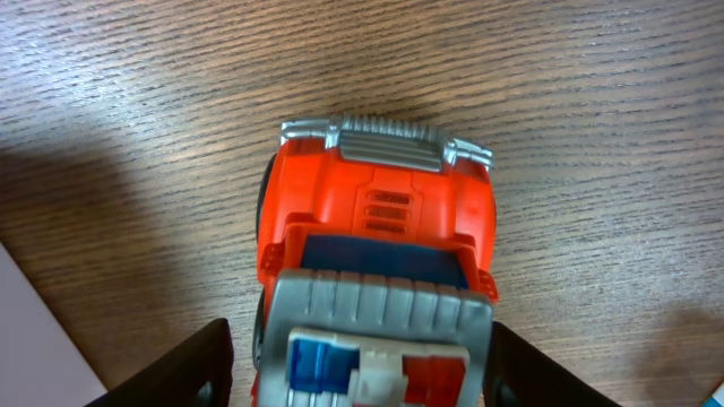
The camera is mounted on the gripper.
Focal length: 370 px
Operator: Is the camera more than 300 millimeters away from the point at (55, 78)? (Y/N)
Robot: N.
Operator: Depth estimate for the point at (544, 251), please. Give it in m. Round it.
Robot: Estimated at 0.13 meters.
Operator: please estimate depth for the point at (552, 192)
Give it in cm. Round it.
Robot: It's roughly 12 centimeters from the lens.
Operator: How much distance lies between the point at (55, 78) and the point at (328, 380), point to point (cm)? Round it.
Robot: roughly 12 centimeters
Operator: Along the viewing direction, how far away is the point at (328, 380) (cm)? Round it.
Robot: Maybe 7 centimeters.
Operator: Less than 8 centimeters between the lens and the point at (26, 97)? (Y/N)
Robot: N.
